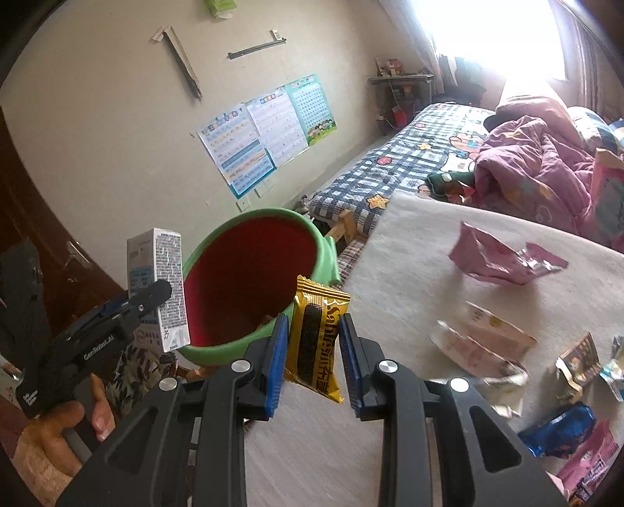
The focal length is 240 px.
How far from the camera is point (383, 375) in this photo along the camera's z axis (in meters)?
0.070

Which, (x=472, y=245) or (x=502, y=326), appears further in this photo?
(x=472, y=245)

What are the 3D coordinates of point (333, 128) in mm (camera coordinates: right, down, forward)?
(193, -1231, 1947)

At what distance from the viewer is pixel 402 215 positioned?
0.328 meters

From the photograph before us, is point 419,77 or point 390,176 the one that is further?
point 419,77

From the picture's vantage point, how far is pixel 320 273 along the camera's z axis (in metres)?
0.251

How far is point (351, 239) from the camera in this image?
2.905 feet

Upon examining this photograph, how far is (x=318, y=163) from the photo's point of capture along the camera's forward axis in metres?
1.974

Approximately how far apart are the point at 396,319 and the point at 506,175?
0.734 metres

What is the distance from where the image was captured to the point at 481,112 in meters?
1.265

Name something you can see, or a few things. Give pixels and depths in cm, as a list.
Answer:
- white tablecloth (410,254): 28.2 cm
- yellow snack wrapper (318,335): 11.7 cm

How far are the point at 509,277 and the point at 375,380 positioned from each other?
22.1cm

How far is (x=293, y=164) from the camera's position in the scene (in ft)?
5.892

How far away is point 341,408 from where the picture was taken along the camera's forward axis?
191 millimetres

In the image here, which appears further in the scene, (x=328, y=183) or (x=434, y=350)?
(x=328, y=183)

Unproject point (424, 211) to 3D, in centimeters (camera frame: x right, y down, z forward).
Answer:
(16.3, -7.4, 31.7)

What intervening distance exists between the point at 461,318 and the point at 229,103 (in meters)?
1.658

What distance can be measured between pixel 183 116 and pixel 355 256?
1.271 metres
